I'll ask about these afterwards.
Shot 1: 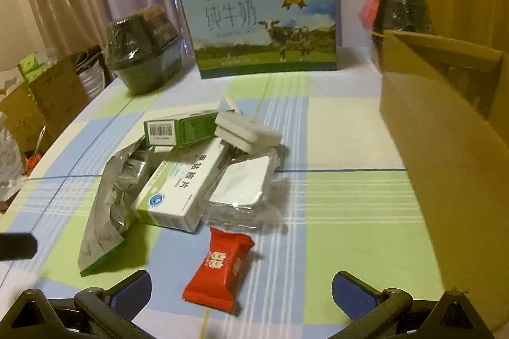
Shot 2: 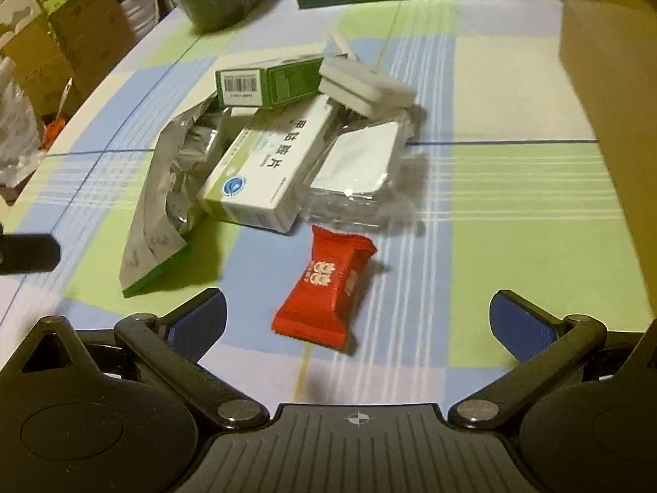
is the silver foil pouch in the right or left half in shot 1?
left
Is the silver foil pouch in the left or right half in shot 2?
left
